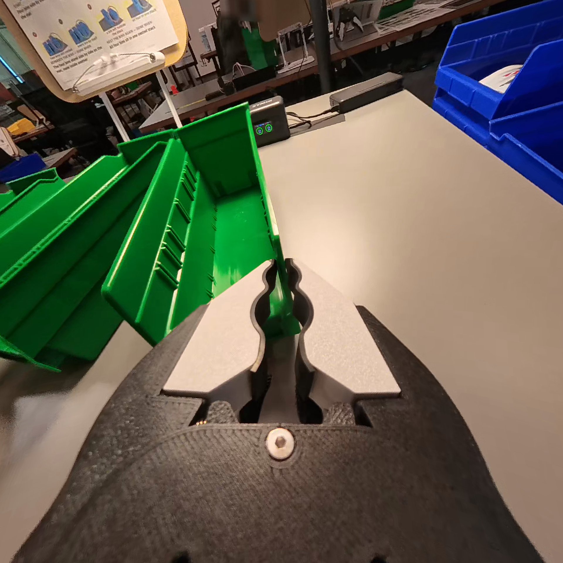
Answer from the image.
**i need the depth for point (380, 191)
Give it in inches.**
11 in

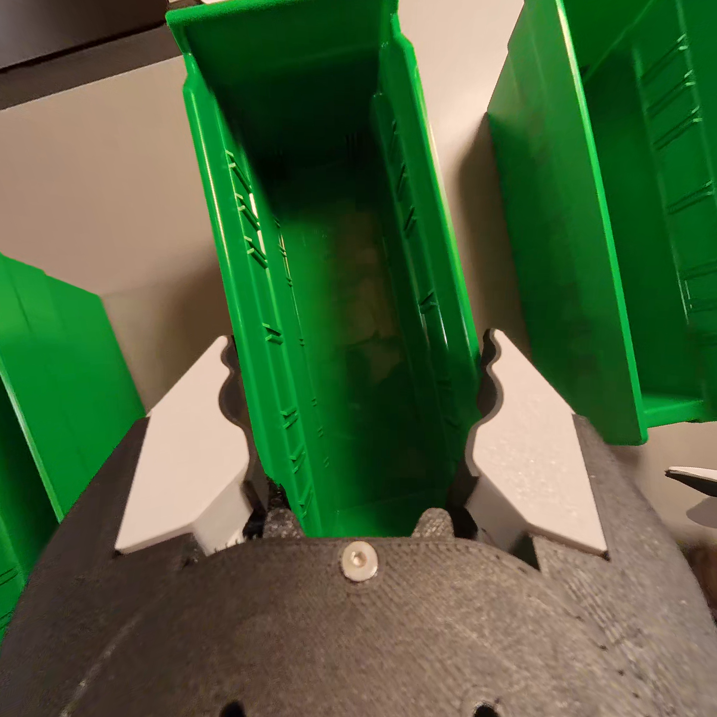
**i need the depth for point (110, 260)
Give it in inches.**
10 in

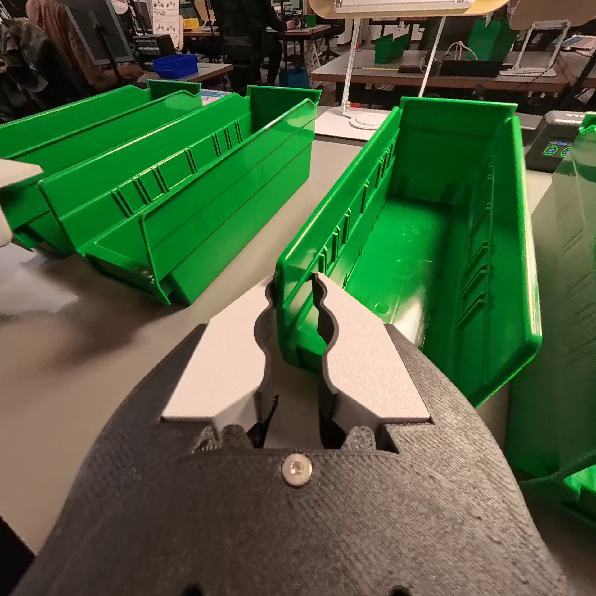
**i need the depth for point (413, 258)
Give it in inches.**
10 in

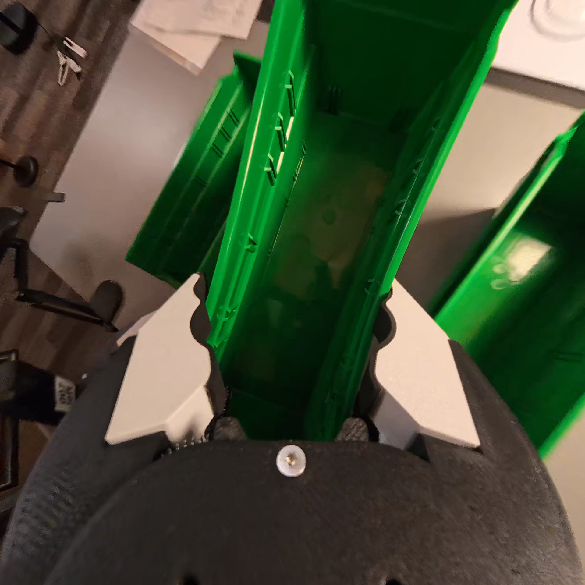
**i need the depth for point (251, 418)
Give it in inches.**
8 in

